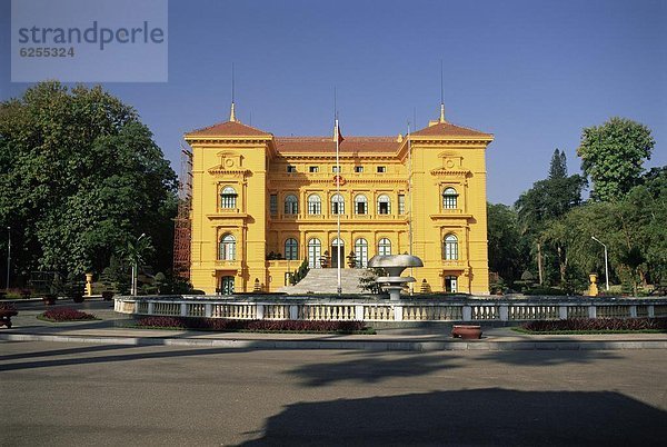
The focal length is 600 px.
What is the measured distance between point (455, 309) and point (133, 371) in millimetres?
13215

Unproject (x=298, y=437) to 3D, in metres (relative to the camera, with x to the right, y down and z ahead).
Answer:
(-0.41, 2.50, 7.00)

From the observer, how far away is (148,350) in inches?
615

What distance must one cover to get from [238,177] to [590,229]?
33798 millimetres

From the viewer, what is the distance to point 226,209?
57.1 m

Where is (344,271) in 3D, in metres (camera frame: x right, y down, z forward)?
(0.92, 4.22, 52.38)

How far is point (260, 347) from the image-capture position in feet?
53.8

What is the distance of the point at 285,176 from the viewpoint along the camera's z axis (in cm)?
6234

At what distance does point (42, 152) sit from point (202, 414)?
49228 millimetres

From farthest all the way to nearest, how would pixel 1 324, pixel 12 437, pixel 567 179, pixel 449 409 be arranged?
pixel 567 179 → pixel 1 324 → pixel 449 409 → pixel 12 437

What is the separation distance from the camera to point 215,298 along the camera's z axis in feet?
86.0

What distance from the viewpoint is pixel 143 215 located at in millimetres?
55844

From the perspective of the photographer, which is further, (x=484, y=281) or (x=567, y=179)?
(x=567, y=179)

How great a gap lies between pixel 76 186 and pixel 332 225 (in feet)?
79.8

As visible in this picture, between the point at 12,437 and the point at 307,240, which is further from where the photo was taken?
the point at 307,240

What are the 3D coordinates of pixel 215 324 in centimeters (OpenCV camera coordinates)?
(-399, 339, 2023)

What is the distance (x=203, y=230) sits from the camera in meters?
56.0

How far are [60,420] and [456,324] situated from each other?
15.8 metres

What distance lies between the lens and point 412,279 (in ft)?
82.5

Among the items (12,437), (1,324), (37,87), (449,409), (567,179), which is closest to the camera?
(12,437)

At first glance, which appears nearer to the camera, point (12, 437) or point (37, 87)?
point (12, 437)

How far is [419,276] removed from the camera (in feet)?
181

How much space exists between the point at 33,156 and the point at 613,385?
51.5 metres
